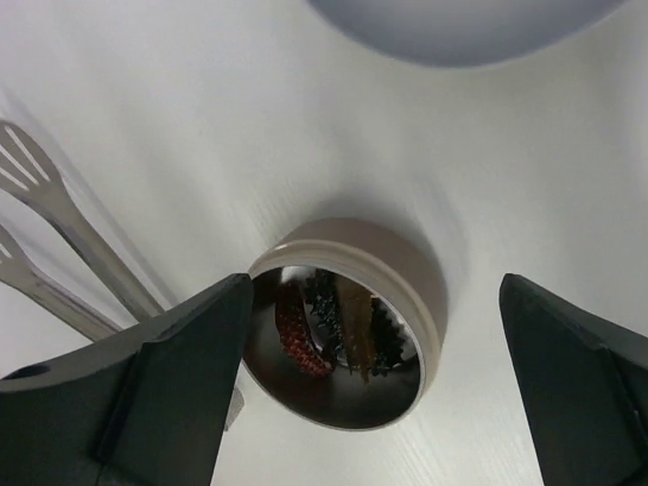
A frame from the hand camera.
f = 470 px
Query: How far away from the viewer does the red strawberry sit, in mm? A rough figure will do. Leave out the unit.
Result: 261
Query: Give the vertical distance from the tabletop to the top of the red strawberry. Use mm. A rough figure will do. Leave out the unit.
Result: 42
